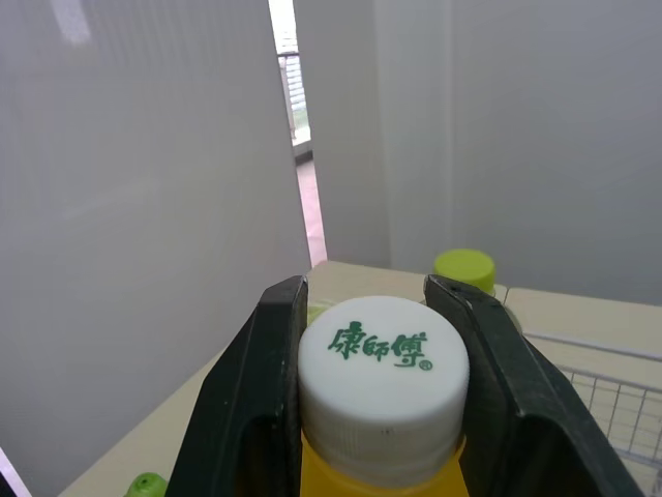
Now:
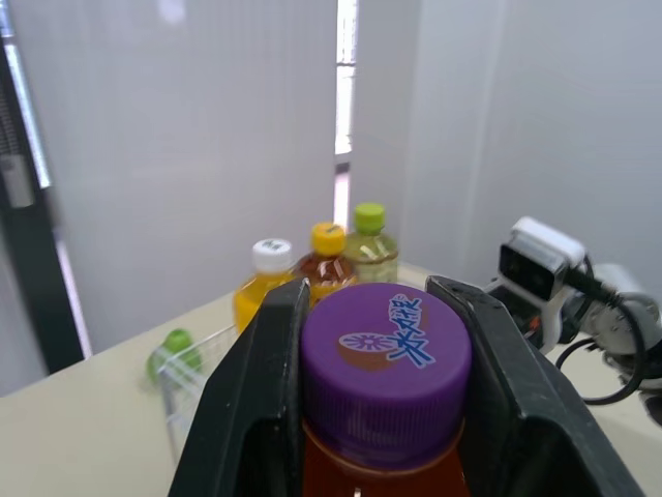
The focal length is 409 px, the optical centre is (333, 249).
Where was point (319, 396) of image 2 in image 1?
on the gripper
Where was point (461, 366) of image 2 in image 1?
on the gripper
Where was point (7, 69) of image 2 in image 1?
out of view
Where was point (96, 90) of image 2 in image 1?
out of view
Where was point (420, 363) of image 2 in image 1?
on the gripper
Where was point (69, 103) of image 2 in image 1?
out of view
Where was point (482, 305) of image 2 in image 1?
on the gripper
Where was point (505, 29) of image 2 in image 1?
out of view
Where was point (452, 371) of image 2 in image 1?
on the gripper
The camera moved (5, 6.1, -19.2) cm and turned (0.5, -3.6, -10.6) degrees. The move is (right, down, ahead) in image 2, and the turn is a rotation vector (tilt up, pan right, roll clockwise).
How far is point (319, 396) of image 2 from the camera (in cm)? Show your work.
Match in image 1: it moves with the camera, so can't triangulate
Estimated depth ≈ 6.7 cm
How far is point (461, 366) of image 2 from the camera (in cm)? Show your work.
Match in image 1: it moves with the camera, so can't triangulate
Estimated depth ≈ 6.7 cm
